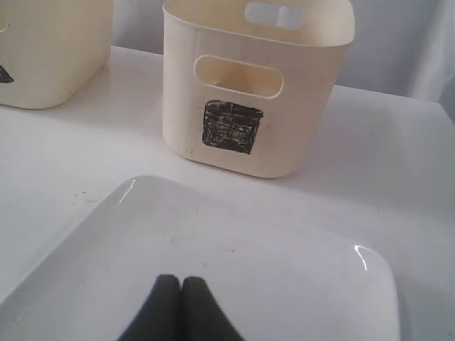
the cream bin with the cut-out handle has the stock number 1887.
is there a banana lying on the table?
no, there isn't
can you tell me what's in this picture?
a shallow white tray sits on a pale surface in front of two cream bins with dark labels, with a dark gripper tip poking in at the bottom.
Verify: TCP axis passes within 50 mm of the point at (251, 260). (Y/N)
N.
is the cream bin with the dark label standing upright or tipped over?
standing upright
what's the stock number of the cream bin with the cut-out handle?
its stock number is 1887.
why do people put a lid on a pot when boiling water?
it keeps the heat in so the water boils faster.
How far does the hand need to go straight ahead to be even with the point at (251, 260)? Roughly is fine. Tell me briefly.
About 218 mm along the axis.
